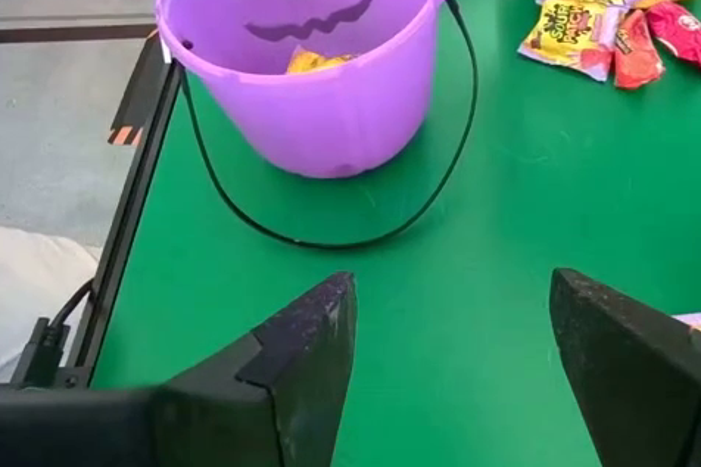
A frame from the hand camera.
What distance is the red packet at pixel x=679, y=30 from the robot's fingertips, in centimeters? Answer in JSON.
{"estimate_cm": 40.7}

